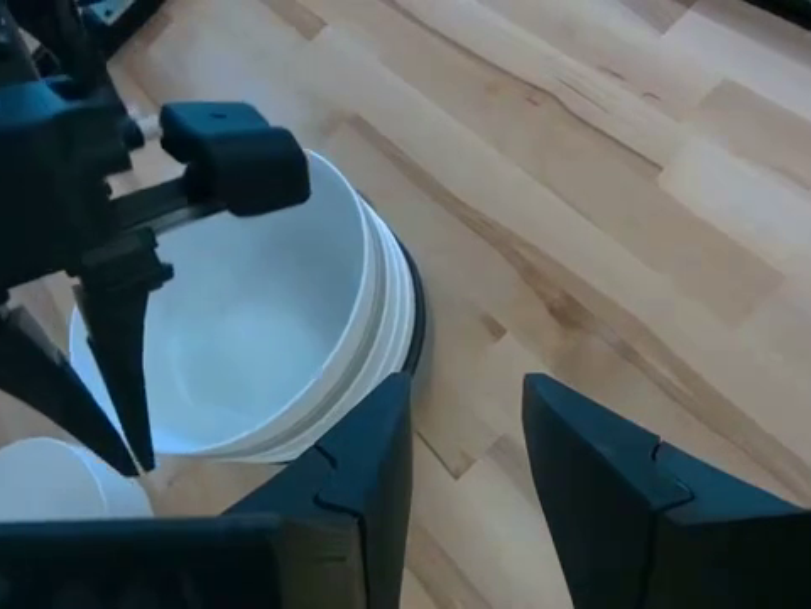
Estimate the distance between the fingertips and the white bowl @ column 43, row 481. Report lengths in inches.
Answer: 16.1 in.
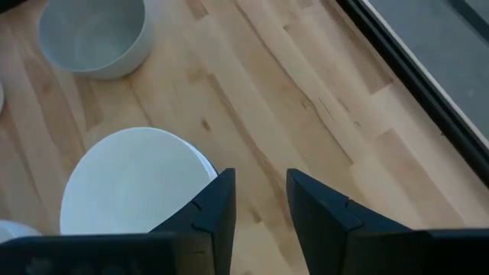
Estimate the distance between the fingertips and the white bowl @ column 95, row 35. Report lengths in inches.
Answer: 17.2 in.
